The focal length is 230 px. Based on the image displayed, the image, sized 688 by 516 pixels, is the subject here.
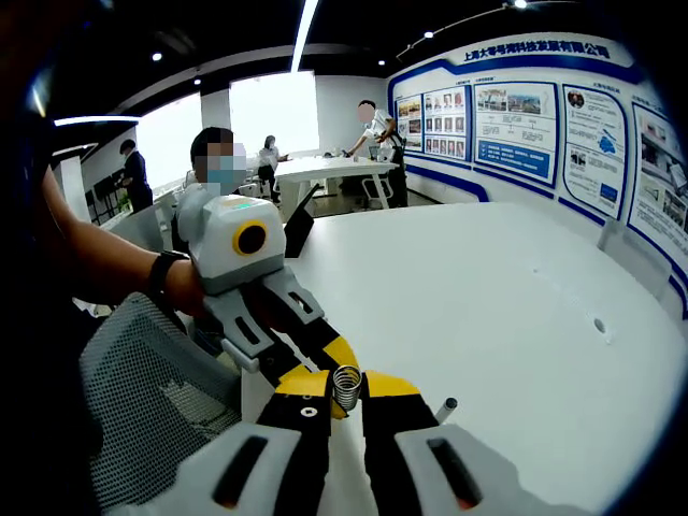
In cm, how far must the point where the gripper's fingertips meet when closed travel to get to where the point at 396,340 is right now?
17.1

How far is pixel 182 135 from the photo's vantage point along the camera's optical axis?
9.909 feet

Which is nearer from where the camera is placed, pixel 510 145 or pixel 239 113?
pixel 510 145

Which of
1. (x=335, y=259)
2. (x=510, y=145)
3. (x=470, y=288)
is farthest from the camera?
(x=510, y=145)

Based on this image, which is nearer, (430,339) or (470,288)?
(430,339)

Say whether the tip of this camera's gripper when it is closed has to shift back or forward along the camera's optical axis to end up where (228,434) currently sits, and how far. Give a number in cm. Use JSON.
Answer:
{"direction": "back", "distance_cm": 8.1}

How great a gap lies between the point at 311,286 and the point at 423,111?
12.597ft

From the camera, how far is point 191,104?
9.114 feet

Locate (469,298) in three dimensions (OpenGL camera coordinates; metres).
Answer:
(0.203, -0.054, -0.341)

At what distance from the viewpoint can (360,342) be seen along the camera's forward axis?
0.930ft

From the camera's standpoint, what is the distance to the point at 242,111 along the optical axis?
3.22 meters

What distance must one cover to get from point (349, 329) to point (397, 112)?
15.267ft

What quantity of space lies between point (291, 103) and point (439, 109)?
8.775 ft

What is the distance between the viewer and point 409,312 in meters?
0.33

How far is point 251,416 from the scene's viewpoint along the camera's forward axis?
0.620 feet

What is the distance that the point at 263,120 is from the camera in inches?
135.90

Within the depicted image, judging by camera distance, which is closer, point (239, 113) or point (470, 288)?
point (470, 288)

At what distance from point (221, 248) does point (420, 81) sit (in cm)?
412.4

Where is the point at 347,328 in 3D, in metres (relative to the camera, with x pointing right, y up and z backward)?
(-0.001, -0.086, -0.306)

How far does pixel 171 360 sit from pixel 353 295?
0.28 metres

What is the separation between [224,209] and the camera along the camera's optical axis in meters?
0.13

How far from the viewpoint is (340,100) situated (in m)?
3.61

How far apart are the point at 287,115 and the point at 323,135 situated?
2.725 ft

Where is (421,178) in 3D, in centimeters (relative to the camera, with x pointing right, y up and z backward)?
(128.8, 152.1, -361.5)

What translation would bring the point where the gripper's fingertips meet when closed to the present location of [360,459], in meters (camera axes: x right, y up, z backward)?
(0.007, -0.117, -0.027)

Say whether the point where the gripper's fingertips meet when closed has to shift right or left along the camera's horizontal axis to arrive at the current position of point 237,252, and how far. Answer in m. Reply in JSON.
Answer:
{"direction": "left", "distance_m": 0.082}

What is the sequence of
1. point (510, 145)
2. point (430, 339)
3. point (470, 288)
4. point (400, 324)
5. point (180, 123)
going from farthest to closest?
point (180, 123), point (510, 145), point (470, 288), point (400, 324), point (430, 339)
